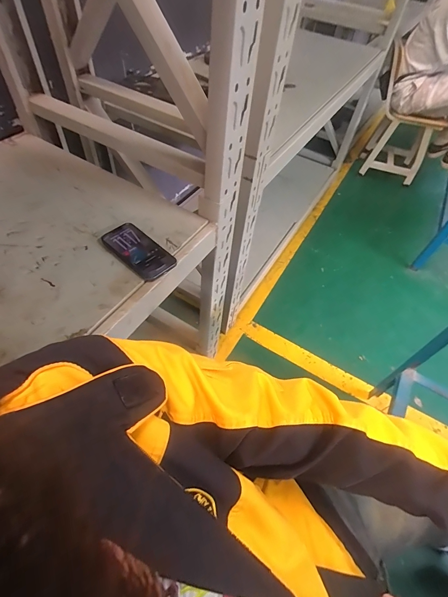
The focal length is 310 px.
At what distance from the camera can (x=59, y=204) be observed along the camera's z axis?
0.64 m

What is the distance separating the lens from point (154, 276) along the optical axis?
0.54 meters

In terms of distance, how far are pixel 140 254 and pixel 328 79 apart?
1.38m

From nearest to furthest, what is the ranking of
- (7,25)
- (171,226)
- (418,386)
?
(171,226) → (7,25) → (418,386)

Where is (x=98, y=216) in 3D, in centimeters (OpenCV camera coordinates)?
(-25.5, -16.6, 61.8)

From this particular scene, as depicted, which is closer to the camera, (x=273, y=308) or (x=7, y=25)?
(x=7, y=25)

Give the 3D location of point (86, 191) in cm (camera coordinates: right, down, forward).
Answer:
(-30.4, -23.8, 67.6)

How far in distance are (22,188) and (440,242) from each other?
166.7cm

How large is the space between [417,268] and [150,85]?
148.7 cm

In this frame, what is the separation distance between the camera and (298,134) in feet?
2.98

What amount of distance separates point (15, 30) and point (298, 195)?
1.38 meters

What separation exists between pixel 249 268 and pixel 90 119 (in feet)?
2.63

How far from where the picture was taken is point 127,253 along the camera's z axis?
22.05 inches

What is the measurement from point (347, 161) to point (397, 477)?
7.536 feet

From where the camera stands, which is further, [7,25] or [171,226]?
[7,25]

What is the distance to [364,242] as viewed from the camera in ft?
5.58

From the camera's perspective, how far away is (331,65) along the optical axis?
147.9cm

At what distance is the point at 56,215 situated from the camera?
61.9 cm

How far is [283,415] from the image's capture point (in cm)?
31.5

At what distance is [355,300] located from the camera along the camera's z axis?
4.870 feet

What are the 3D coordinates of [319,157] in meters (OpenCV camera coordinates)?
(0.623, -0.921, 1.990)

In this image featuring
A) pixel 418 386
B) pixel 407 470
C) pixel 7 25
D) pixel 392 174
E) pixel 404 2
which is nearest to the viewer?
pixel 407 470

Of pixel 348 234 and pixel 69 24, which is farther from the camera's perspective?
pixel 348 234
